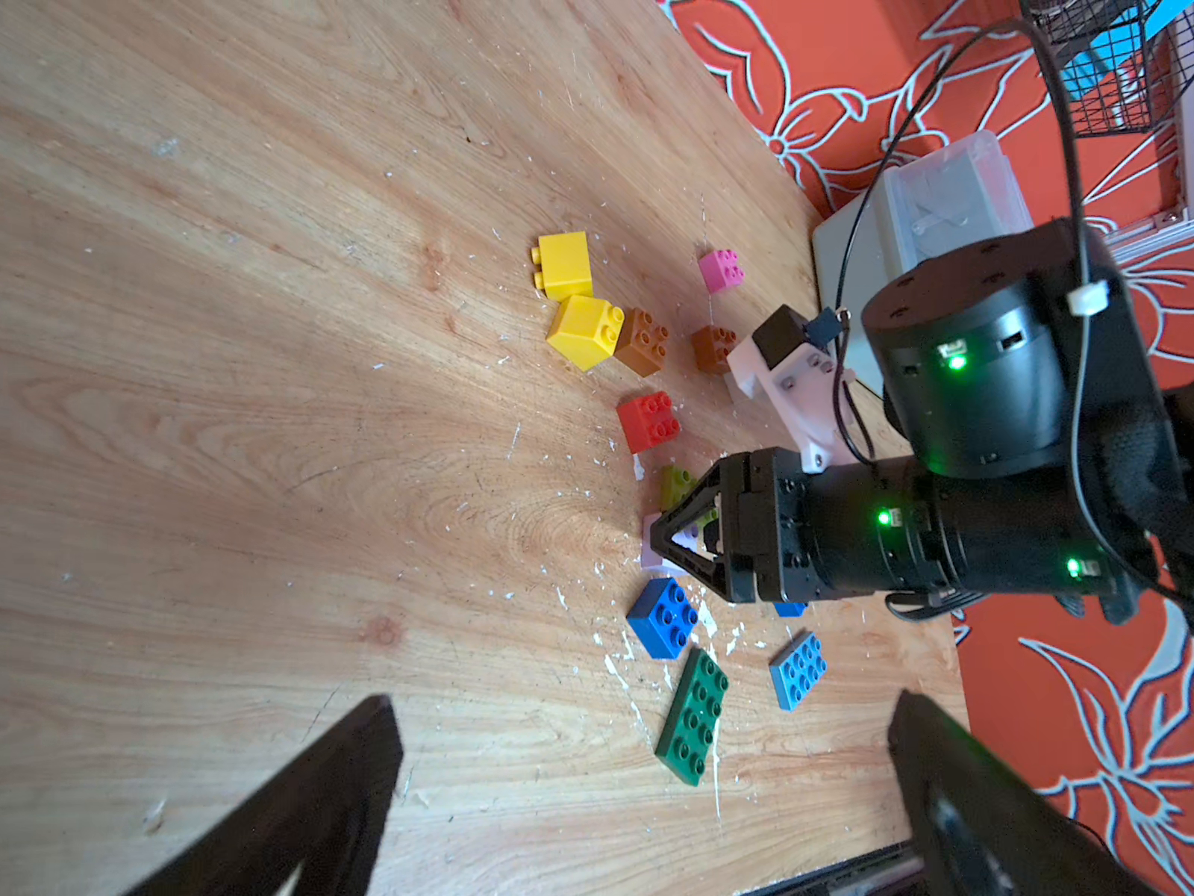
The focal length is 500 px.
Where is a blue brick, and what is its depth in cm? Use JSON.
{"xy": [660, 617], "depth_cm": 29.4}
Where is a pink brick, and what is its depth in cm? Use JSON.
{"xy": [719, 263], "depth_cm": 44.5}
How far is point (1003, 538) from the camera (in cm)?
19.1
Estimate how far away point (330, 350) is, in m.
0.22
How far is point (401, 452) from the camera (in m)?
0.23
